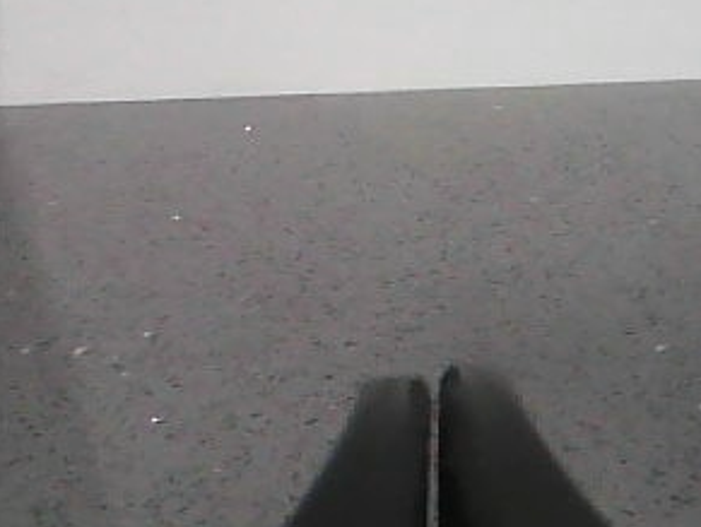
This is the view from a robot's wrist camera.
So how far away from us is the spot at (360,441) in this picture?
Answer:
Approximately 102 mm.
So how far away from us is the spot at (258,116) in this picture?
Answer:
Approximately 606 mm.
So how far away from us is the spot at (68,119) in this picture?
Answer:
Approximately 617 mm.
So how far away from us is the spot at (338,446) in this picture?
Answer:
Approximately 102 mm.
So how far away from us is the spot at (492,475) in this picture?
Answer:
Approximately 95 mm.
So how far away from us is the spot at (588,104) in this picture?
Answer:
Approximately 595 mm.
